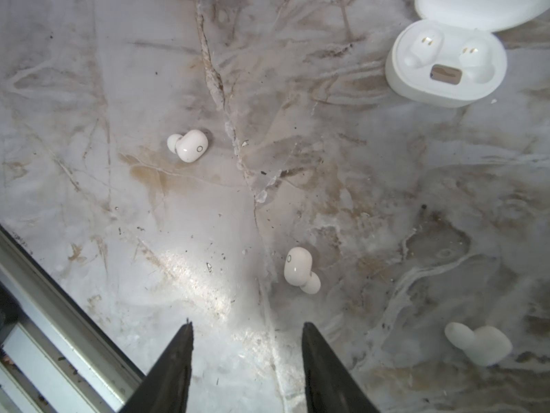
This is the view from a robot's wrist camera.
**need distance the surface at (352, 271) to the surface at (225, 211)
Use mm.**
around 89 mm

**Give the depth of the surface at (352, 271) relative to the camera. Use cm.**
around 15.2 cm

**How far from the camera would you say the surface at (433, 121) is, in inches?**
around 6.2 in

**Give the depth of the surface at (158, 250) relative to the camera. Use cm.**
around 15.1 cm

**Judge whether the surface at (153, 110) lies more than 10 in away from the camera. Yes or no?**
no

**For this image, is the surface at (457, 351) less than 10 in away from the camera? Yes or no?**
yes

